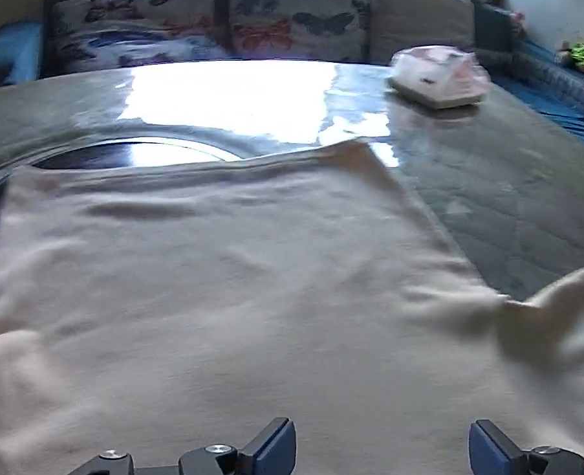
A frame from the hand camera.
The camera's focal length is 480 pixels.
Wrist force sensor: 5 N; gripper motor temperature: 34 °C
Query: Could you estimate how far the spot at pixel (302, 252) is from the camera in metres? Return JSON.
Result: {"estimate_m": 0.279}
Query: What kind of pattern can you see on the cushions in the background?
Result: They have a print of colourful shapes that look like butterflies on a light background.
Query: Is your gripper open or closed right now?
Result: Open
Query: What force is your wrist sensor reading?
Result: My wrist force sensor is reading 5 N.
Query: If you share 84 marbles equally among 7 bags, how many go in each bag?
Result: Each bag gets 12 marbles.
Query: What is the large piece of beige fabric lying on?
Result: A shiny grey tabletop
